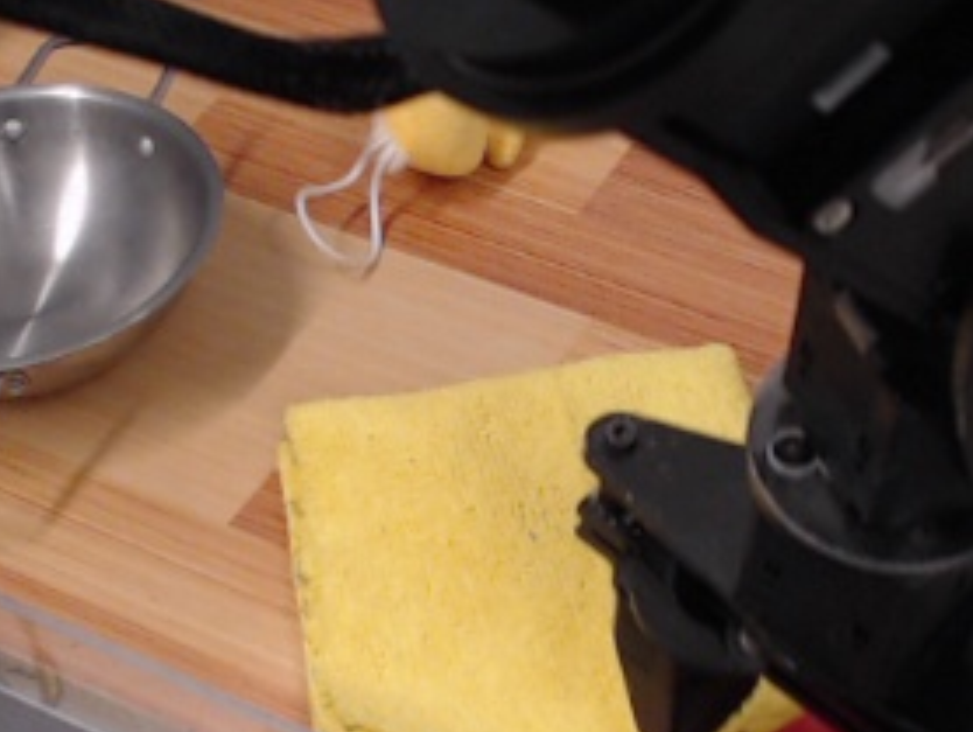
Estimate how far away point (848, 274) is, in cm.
22.1
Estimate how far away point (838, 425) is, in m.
0.278
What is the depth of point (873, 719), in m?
0.335
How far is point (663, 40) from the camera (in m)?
0.169
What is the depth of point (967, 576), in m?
0.312
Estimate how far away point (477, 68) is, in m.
0.179
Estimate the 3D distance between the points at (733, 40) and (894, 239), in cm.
5.4
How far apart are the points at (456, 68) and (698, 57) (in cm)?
2.3
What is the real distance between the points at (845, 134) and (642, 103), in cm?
4.1
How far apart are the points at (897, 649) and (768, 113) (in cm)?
12.4
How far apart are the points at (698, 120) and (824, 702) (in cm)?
16.4
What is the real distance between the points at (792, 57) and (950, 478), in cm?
9.3
